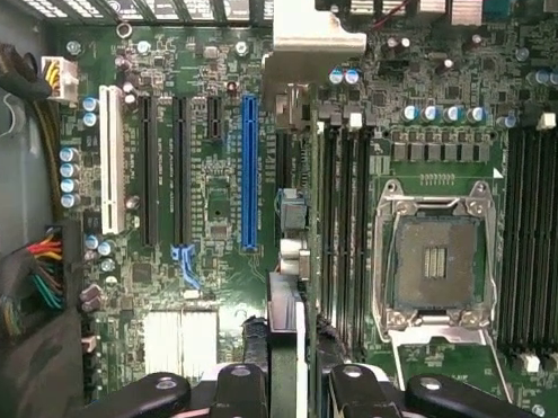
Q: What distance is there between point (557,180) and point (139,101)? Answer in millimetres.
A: About 260 mm
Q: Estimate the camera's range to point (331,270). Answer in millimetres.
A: About 278 mm
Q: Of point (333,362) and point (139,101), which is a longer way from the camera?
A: Point (139,101)
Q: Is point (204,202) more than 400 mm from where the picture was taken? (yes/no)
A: No
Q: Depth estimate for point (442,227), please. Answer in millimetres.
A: About 278 mm
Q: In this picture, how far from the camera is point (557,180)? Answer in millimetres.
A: About 278 mm
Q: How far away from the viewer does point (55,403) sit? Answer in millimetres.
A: About 220 mm
